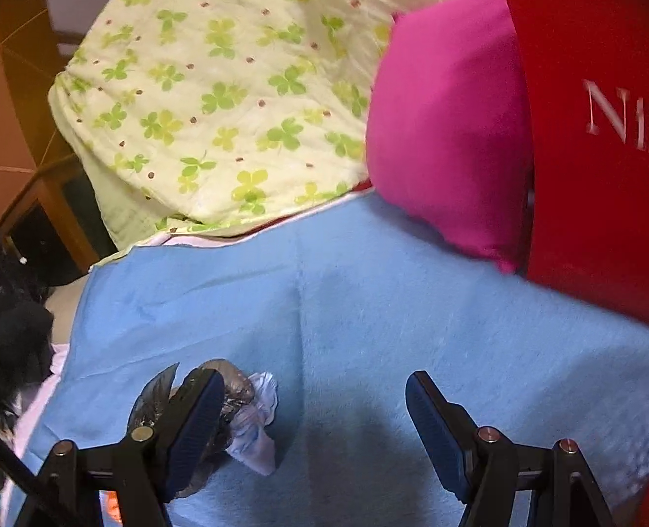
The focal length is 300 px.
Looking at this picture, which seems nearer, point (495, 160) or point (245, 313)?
point (495, 160)

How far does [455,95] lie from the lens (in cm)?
25.0

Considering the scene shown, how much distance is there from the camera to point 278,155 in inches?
28.48

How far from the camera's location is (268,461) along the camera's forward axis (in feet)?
0.573

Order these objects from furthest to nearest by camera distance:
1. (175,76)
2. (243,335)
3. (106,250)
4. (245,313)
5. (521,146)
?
(106,250)
(175,76)
(245,313)
(243,335)
(521,146)

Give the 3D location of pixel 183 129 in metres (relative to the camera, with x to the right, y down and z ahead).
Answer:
(-0.390, -0.390, 0.730)

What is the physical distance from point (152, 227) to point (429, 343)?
91.3 centimetres

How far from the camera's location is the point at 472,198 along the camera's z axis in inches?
10.87

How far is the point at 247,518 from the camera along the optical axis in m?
0.146

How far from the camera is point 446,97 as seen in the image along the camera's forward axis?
0.848 feet

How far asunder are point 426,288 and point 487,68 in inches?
9.14

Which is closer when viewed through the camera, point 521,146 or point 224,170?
point 521,146

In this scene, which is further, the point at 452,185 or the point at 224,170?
the point at 224,170

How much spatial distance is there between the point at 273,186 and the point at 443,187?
473mm

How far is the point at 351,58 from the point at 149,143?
590 mm

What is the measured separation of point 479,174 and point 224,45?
79.8 centimetres

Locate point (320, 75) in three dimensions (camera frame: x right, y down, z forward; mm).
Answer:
(-5, -506, 695)

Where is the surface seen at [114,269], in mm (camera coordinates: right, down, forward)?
(-438, 3, 523)

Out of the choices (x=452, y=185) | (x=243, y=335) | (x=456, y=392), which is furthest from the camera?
(x=243, y=335)

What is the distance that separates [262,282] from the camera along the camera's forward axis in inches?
16.09

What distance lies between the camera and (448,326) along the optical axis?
0.240 m

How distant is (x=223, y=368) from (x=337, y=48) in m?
0.733

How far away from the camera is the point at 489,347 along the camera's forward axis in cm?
20.6
